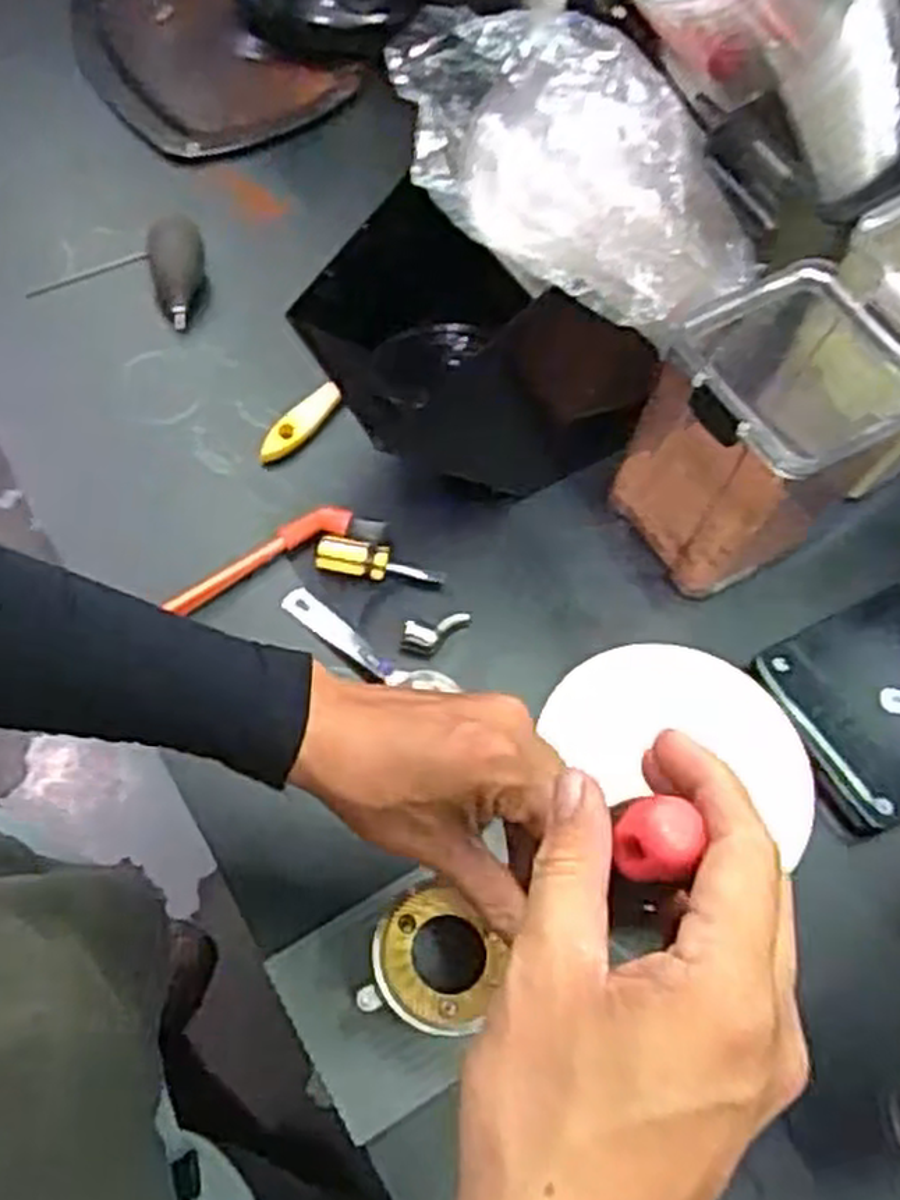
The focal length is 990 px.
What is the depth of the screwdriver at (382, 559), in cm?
62.6
